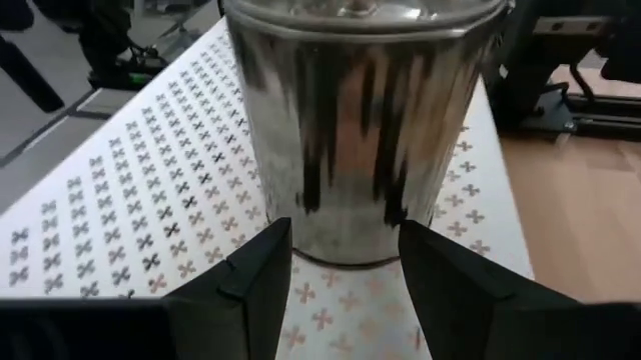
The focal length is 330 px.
Which is closer to where the photo was taken from, the spot at pixel <195, 137> or the holder located at <362, 119>?
Answer:
holder located at <362, 119>
Estimate depth: the spot at pixel <472, 335>. (in inches) Leave out the unit.
Answer:
2.6
Is the spot at pixel <93, 257> or the spot at pixel <620, 123> the nearer one?
Answer:
spot at pixel <93, 257>
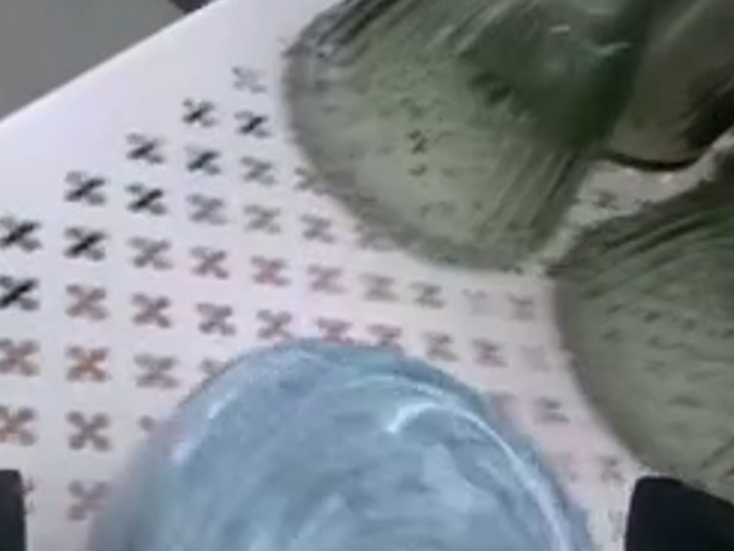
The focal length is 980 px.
Which is closer to where the photo was taken from, the spot at pixel <552, 112> or the spot at pixel <22, 353>?
Answer:
spot at pixel <22, 353>
Estimate depth: the olive-grey holders located at <702, 212>. (in inches) Leave out the unit.
Answer:
7.7
Is the spot at pixel <552, 281> or the spot at pixel <723, 164> the nearer one?
Answer:
spot at pixel <552, 281>
